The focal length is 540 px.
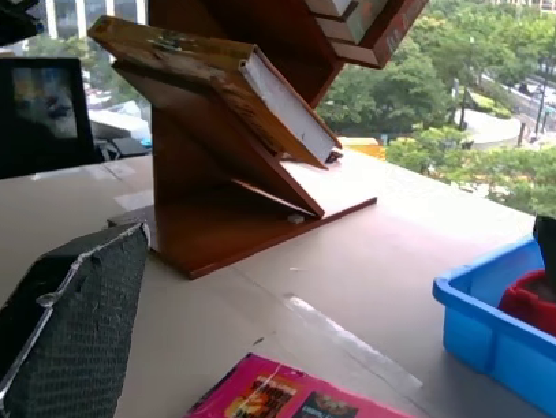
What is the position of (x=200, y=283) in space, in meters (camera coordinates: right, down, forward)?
(-0.073, 0.069, 0.512)

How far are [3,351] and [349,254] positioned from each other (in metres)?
0.521

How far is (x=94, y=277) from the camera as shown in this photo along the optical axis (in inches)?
3.15

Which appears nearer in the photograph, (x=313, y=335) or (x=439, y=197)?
(x=313, y=335)

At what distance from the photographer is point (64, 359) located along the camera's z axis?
70 mm

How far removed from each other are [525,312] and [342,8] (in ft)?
0.891

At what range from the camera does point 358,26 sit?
1.432 ft

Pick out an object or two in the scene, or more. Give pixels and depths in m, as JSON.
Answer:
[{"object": "book", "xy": [219, 77], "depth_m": 0.436}]

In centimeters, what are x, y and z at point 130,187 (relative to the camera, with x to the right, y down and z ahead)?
(-20.3, -3.0, 74.7)

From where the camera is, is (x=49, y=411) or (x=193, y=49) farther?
(x=193, y=49)

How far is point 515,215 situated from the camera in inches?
27.16

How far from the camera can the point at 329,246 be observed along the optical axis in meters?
0.588

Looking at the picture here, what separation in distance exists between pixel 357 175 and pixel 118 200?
343 millimetres

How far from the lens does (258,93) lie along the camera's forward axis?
426 mm

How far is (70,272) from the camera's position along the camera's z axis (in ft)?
0.243

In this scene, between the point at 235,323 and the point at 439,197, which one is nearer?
the point at 235,323

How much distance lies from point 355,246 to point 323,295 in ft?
0.360

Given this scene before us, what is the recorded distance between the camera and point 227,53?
1.347ft
